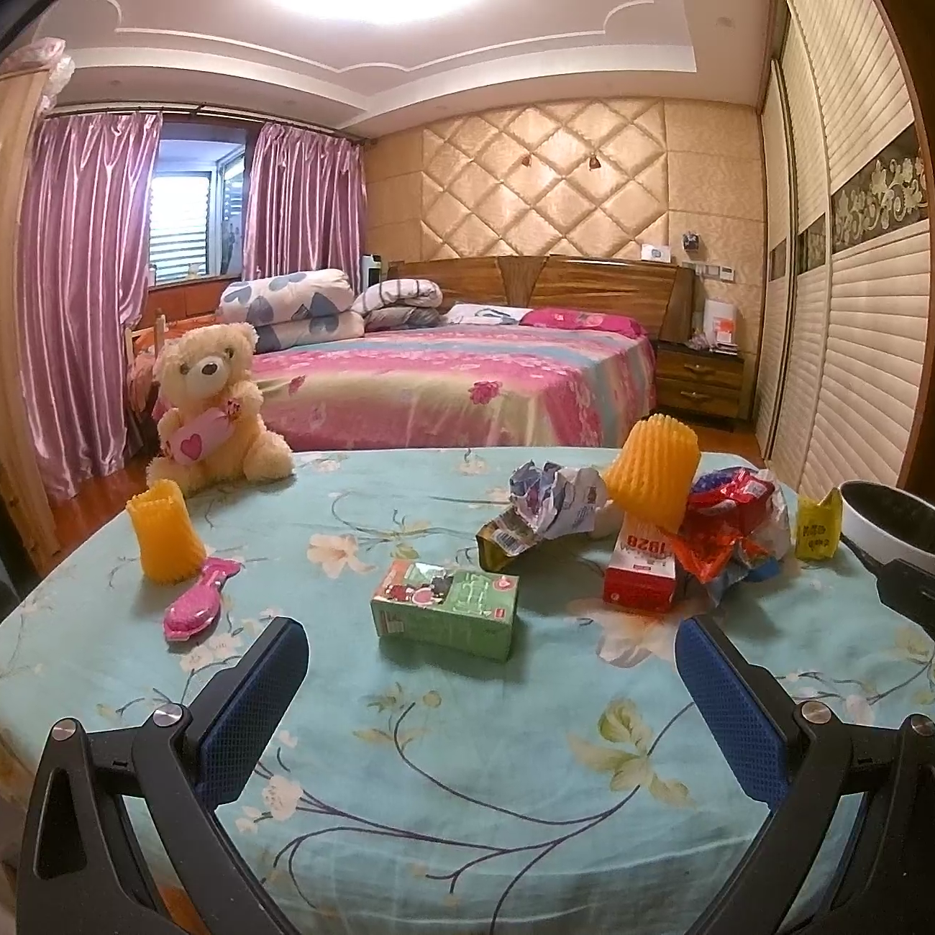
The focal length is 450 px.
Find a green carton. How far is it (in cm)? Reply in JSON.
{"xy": [446, 608], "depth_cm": 30.0}
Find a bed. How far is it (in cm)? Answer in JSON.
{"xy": [457, 380], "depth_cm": 86.1}
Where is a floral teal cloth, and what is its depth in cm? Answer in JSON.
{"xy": [487, 754], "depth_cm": 22.7}
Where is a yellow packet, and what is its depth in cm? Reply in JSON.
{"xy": [815, 528], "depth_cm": 38.2}
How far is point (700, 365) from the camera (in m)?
2.011
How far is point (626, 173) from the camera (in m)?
2.013
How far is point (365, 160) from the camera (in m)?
2.645
